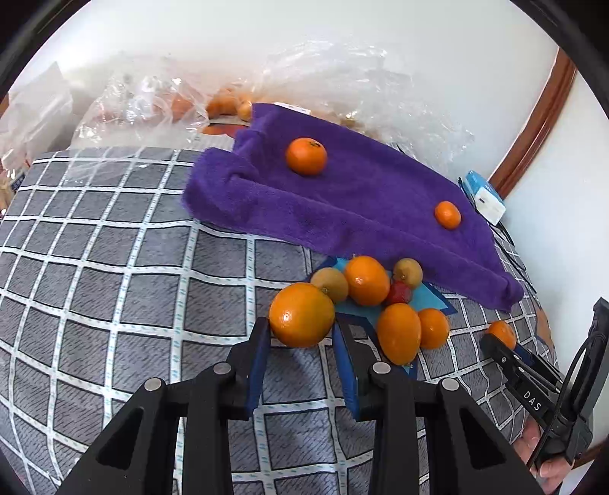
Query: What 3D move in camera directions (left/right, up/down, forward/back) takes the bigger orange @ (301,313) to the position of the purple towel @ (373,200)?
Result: 3.2 inches to the right, then 3.7 inches up, then 5.5 inches forward.
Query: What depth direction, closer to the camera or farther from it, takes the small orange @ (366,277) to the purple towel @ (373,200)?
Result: Farther.
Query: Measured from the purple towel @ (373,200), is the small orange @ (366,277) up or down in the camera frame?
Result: Down.
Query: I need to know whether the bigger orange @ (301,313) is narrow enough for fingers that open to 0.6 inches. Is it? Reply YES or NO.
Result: NO.
